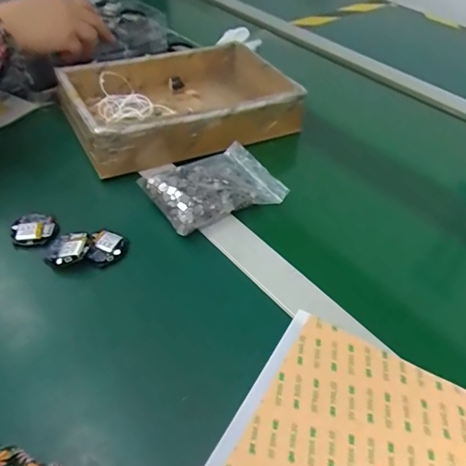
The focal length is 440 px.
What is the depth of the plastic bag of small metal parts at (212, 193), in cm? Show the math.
Edges: (137, 181), (288, 192)
Actual span ≈ 16.1 cm
Span in pixels = √((288 - 137)² + (192 - 181)²) = 151 px
Depth = focal length × actual span / span in pixels = 440 × 16.1 / 151 = 46.9 cm
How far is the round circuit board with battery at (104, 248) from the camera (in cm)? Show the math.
Edges: (89, 248), (127, 248)
Actual span ≈ 3.6 cm
Span in pixels = 127 - 89 = 38 px
Depth = focal length × actual span / span in pixels = 440 × 3.6 / 38 = 41.7 cm
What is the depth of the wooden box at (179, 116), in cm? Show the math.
Edges: (69, 124), (304, 88)
Actual span ≈ 31.2 cm
Span in pixels = √((304 - 69)² + (124 - 88)²) = 238 px
Depth = focal length × actual span / span in pixels = 440 × 31.2 / 238 = 57.7 cm
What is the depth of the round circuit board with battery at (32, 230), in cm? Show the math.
Edges: (10, 230), (59, 230)
Actual span ≈ 4.7 cm
Span in pixels = 59 - 10 = 49 px
Depth = focal length × actual span / span in pixels = 440 × 4.7 / 49 = 42.2 cm
